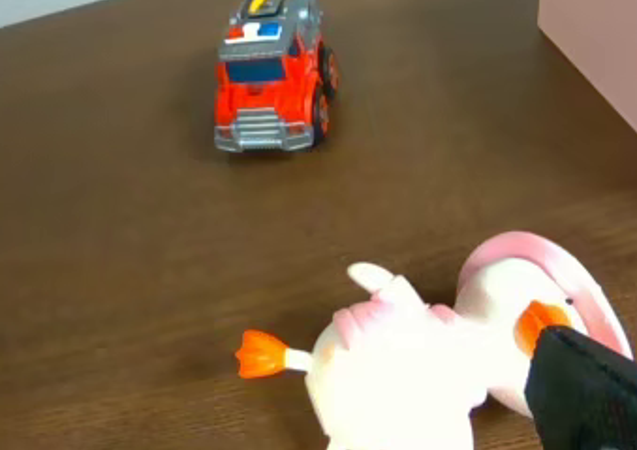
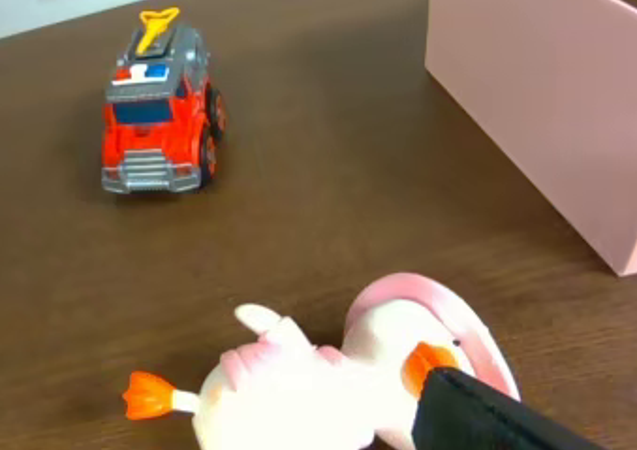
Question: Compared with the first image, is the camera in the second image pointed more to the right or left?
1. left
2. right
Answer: 2

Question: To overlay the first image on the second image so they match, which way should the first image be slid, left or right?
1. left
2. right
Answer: 1

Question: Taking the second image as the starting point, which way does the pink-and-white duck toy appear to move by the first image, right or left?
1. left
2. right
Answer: 2

